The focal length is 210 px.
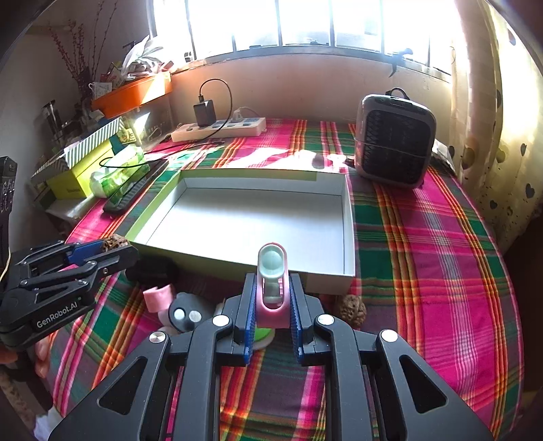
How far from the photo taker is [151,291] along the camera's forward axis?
0.144m

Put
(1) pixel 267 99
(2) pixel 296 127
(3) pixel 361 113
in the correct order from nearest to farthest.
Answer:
(3) pixel 361 113 → (2) pixel 296 127 → (1) pixel 267 99

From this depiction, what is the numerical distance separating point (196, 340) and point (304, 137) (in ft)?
1.462

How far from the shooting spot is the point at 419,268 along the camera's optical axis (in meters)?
0.182

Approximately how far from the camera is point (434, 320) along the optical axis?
0.139m

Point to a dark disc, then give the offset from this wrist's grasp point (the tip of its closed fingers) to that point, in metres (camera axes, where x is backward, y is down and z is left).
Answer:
(185, 313), offset (-0.023, 0.034, 0.071)

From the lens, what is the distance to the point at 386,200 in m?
0.259

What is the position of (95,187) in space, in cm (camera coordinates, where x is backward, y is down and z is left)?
(-32.5, -8.7, 37.2)

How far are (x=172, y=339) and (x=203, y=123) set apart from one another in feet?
1.738

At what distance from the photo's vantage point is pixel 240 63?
1.511 ft

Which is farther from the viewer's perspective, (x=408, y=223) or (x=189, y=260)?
(x=408, y=223)

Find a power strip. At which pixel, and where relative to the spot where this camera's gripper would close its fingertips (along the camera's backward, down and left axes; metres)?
[219,130], offset (-0.328, -0.271, 0.124)

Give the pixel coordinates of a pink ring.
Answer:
(157, 297)

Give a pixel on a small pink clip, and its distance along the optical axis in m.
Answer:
(271, 285), 0.108 m

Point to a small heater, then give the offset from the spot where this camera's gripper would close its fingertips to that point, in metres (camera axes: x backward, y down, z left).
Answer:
[393,144], offset (-0.102, -0.149, -0.167)

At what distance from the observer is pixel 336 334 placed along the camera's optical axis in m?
0.070

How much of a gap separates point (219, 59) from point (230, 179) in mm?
480

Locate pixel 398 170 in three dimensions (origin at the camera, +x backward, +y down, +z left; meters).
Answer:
(-0.250, -0.081, -0.184)

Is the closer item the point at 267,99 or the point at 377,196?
the point at 377,196

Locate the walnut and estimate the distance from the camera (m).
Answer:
[113, 243], 0.145 m

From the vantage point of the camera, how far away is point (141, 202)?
31.3 cm

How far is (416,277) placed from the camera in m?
0.175

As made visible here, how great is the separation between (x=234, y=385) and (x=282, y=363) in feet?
0.142
